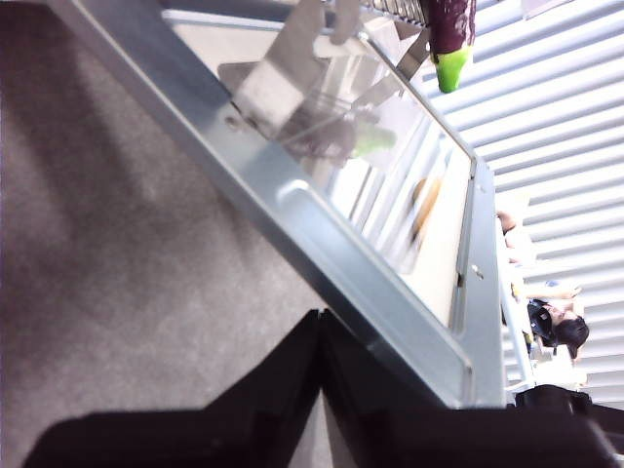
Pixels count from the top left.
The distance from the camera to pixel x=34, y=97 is 5.5 inches.
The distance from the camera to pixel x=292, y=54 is 4.9 inches.
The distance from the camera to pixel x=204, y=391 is 7.0 inches.
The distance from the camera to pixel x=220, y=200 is 8.4 inches.
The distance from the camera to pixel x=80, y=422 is 2.2 inches.
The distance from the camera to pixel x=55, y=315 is 5.2 inches.
